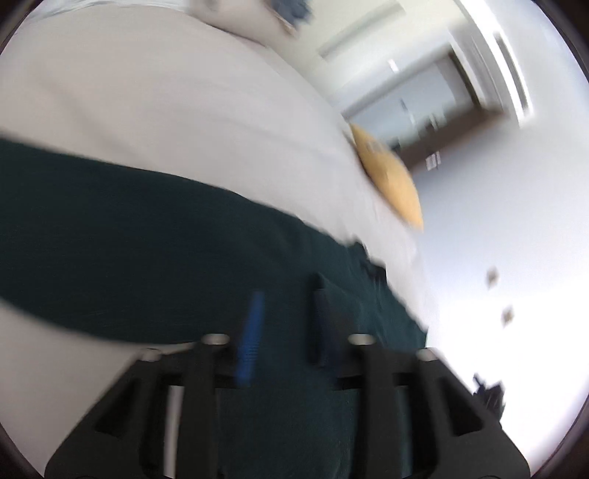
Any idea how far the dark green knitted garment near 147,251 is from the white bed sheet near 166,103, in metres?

About 0.232 m

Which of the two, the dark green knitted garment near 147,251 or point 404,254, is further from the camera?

Point 404,254

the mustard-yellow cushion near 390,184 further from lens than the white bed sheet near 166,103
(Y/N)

Y

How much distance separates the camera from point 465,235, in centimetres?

About 153.0 cm

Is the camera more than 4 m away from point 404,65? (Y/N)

N

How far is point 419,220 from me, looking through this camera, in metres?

About 0.913 m

